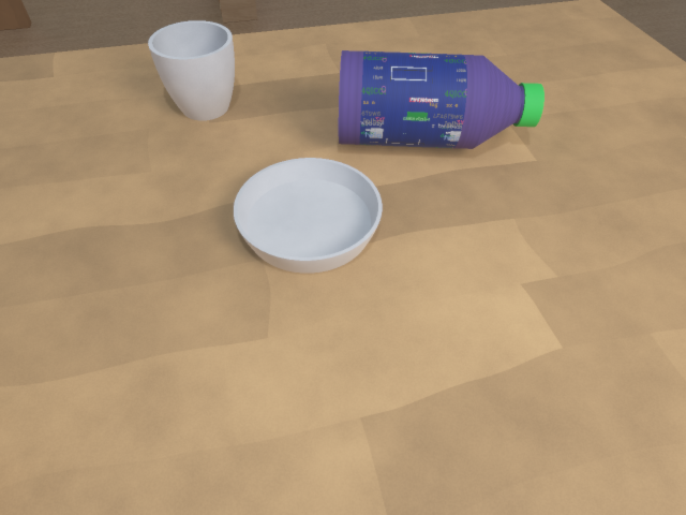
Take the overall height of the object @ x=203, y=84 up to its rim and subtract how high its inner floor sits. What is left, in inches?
1.9 inches
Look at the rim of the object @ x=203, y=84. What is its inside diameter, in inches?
2.1 inches
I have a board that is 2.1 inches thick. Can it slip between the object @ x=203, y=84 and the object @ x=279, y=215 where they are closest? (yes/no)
Yes
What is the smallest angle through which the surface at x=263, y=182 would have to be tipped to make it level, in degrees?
74°
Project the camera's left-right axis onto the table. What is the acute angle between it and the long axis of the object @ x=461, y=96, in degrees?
3°
